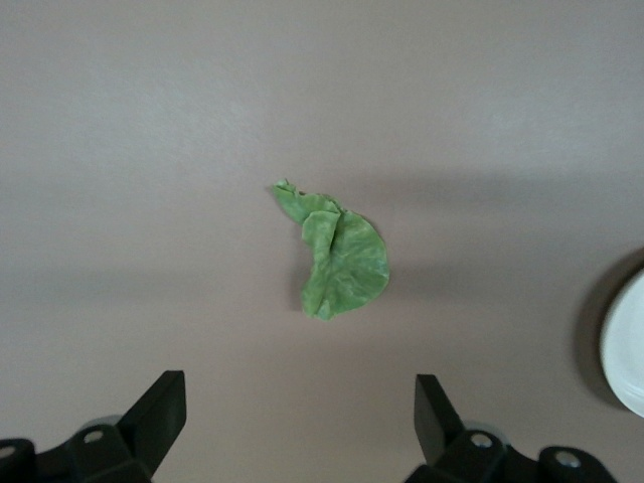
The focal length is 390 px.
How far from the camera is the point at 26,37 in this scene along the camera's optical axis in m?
0.333

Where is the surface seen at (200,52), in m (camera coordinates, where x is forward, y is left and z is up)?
(0.340, 0.109, 0.169)

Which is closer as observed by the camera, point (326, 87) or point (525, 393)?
point (326, 87)

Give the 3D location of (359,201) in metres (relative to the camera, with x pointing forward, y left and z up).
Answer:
(0.373, -0.033, 0.042)

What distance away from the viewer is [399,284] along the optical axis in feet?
1.285

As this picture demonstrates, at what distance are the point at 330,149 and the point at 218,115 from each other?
0.346 feet

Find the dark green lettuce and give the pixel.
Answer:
(337, 256)

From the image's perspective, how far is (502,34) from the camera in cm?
34.3

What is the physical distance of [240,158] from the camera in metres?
0.361

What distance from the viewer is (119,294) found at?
385 mm

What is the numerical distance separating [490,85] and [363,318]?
0.824ft

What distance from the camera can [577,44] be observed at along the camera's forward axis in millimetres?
346

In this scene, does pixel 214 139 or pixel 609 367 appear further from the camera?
pixel 609 367

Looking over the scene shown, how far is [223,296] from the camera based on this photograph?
15.33 inches

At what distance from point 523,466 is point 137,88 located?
383 mm

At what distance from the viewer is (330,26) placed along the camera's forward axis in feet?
1.110

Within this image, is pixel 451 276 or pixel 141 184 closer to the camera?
pixel 141 184

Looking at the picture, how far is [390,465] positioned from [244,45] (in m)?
0.458
